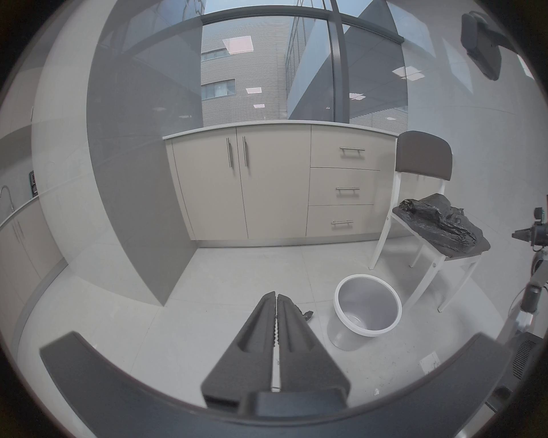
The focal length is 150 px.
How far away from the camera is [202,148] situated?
2.253 ft

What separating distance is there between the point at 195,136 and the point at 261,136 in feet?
1.137

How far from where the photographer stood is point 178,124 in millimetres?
747

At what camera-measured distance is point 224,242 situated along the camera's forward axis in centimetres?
102.3

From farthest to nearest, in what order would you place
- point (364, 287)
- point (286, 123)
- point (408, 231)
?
point (408, 231) > point (286, 123) > point (364, 287)

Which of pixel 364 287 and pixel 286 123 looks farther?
pixel 286 123

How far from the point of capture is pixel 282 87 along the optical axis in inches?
39.84

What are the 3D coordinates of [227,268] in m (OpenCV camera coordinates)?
(-0.288, 0.309, 0.870)

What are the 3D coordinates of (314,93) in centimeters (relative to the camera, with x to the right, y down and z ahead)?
(36.1, -108.9, 102.0)

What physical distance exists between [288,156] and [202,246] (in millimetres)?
875

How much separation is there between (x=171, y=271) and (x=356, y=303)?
37.38 inches

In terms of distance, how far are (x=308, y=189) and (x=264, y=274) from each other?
1.806 ft

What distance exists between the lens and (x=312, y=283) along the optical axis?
74.6cm

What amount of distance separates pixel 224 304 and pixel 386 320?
27.54 inches

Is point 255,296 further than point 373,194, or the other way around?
point 373,194

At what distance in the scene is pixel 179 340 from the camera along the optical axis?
0.452 m

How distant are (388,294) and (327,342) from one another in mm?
305

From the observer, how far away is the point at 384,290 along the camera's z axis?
422 mm

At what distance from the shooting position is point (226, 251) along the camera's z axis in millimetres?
1016

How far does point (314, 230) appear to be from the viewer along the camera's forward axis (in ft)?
3.065

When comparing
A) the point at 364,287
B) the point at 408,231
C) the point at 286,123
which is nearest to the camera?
the point at 364,287

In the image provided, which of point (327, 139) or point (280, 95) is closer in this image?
point (327, 139)

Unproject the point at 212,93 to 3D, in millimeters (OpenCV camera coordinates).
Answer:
(-538, -1120, 1006)
